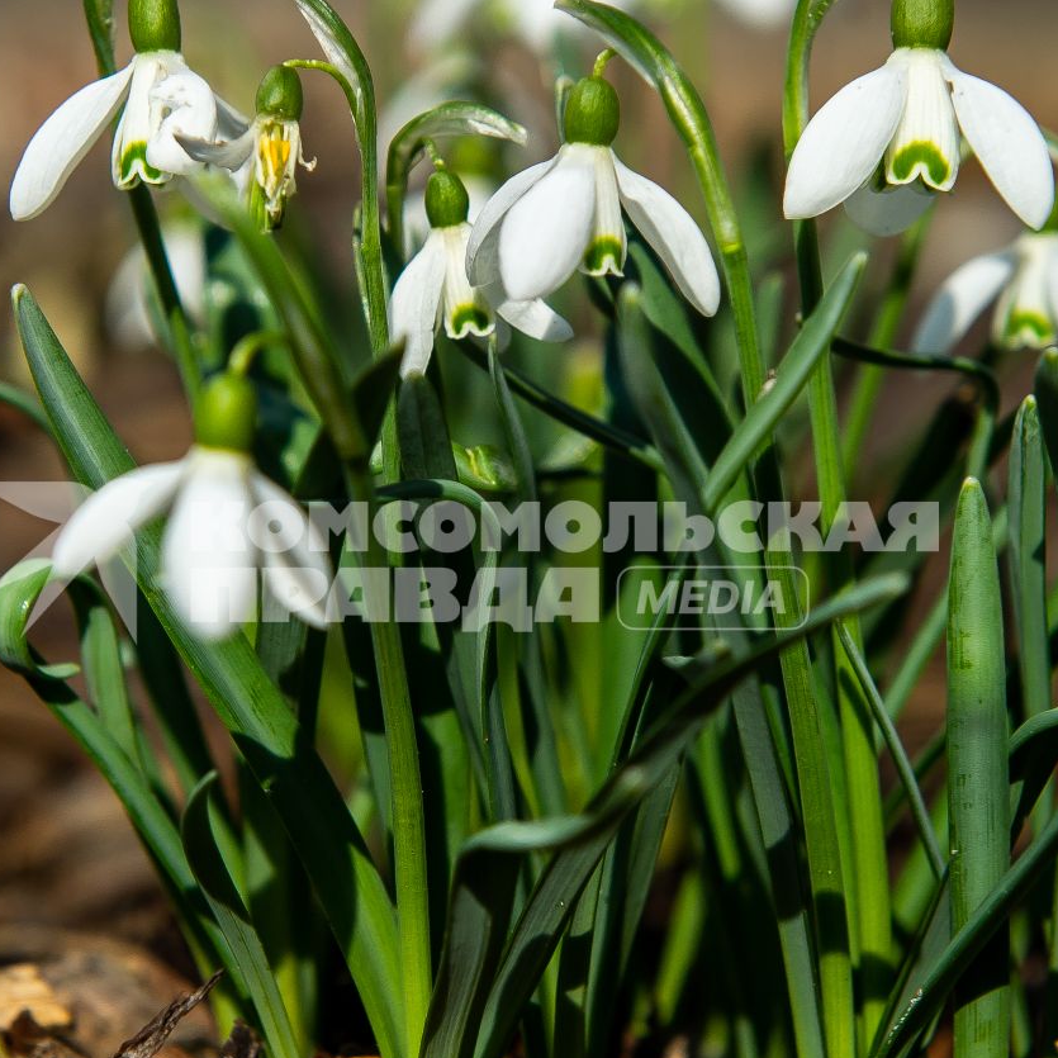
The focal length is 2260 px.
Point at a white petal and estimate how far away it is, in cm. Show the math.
Pixel: (212, 545)
Edge pixels: (209, 637), (212, 452)
Apparent span = √((212 - 209)² + (637 - 452)²) = 185 px
Actual span ≈ 2.0 cm
Distance = focal length × actual span / apparent span = 2260 × 2.0 / 185 = 24.4 cm
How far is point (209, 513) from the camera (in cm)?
24.4
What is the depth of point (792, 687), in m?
0.290
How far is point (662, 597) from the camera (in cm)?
29.8
